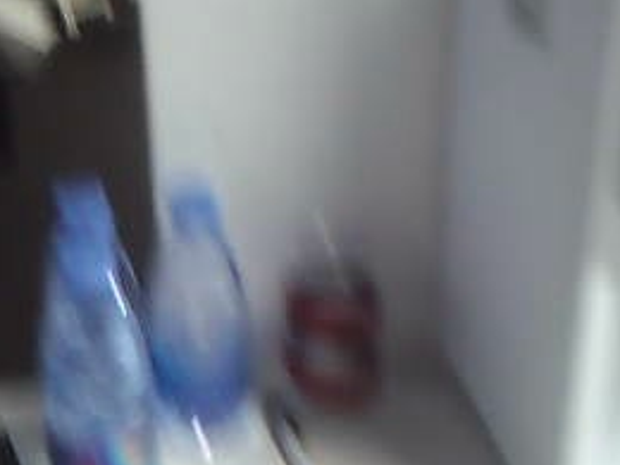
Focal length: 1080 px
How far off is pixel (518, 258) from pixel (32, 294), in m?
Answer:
About 2.137 m apart.
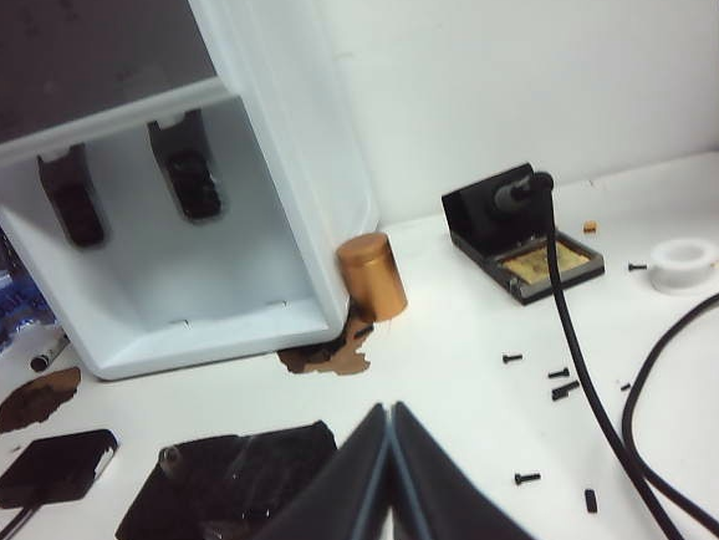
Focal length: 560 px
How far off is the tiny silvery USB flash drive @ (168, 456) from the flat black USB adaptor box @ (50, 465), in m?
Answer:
About 0.115 m apart.
